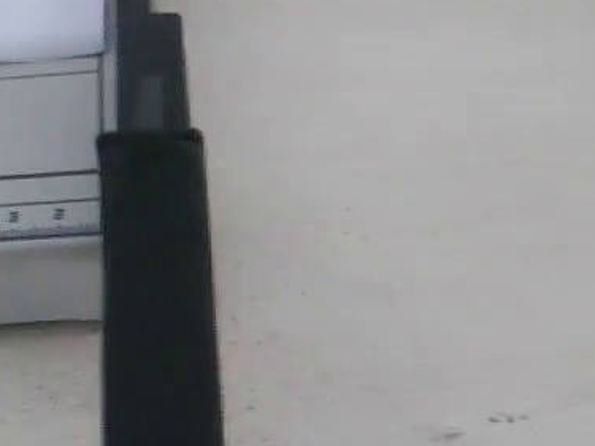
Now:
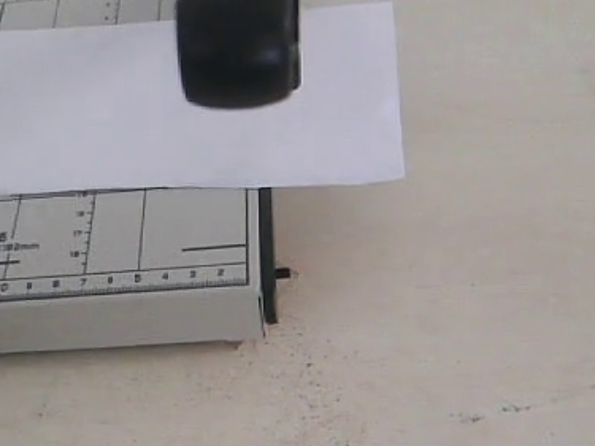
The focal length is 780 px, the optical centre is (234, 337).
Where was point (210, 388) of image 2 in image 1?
[54, 393]
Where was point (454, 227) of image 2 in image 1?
[407, 150]
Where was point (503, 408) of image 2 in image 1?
[490, 416]
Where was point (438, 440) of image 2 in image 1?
out of view
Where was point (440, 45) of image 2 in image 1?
out of view
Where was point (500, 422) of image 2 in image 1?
[487, 439]
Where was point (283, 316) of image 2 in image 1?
hidden
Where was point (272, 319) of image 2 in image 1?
hidden
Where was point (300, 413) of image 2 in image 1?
hidden
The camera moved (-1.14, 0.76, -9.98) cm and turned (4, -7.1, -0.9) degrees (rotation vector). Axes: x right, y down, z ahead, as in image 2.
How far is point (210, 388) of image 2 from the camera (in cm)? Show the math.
Match in image 1: (54, 393)
Lens distortion: small
With the camera's turn undone = (54, 393) rotated by (-4, 7.1, 0.9) degrees = (151, 444)
Disparity in x = 151 - 210 = -59 px
Pixels from centre = 151 - 234 = -83 px
Depth = (focal length * move right - pixels from centre * move ahead) / disparity = (780 * (-1.14) - (-83) * (-9.98)) / (-59) = (-889.2 - 828.34) / (-59) = -1717.54 / (-59) = 29.1 cm
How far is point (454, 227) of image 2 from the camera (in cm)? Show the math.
Match in image 1: (407, 150)
Lens distortion: small
With the camera's turn undone = (407, 150) rotated by (-4, 7.1, 0.9) degrees = (511, 205)
Disparity in x = 511 - 454 = 57 px
Pixels from centre = 511 - 234 = 277 px
Depth = (focal length * move right - pixels from centre * move ahead) / disparity = (780 * (-1.14) - 277 * (-9.98)) / 57 = (-889.2 - (-2764.46)) / 57 = 1875.26 / 57 = 32.9 cm
